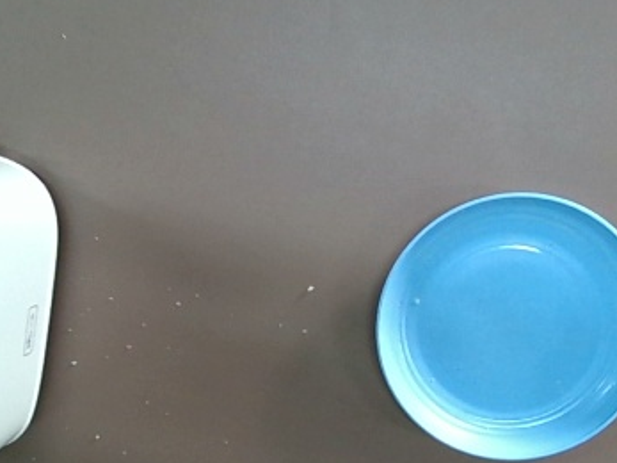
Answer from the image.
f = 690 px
Looking through the camera, pixel (271, 116) is about 0.512 metres away.
The scene depth at pixel (514, 141) is 0.501 metres.
From the lens, pixel (425, 225) is about 0.512 metres away.
The straight-line distance between pixel (463, 349) and pixel (425, 225) is 0.098 metres.
From the viewpoint of this photo, pixel (11, 64) is 0.523 metres away.
